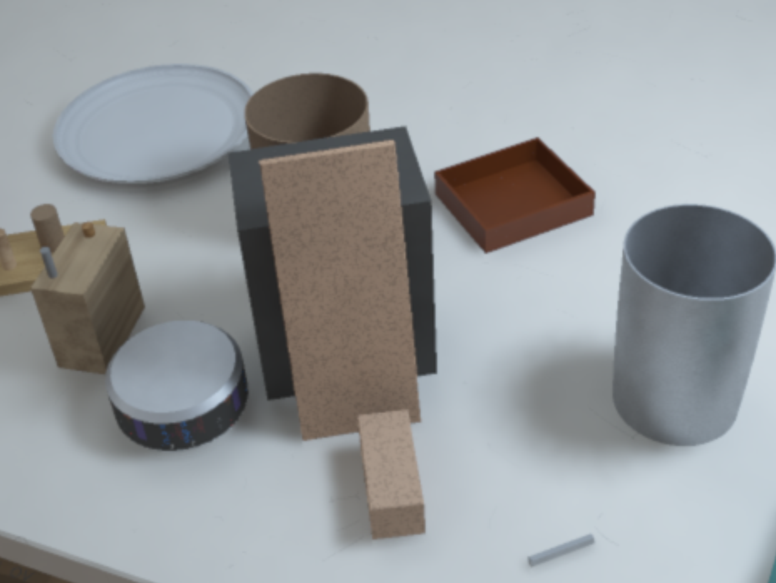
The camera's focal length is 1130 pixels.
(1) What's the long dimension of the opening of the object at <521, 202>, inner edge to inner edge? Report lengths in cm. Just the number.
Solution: 8
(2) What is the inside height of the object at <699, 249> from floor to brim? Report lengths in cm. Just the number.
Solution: 11
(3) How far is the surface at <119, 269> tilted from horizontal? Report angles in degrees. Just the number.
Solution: 90
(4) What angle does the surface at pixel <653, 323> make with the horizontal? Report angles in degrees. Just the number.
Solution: 90
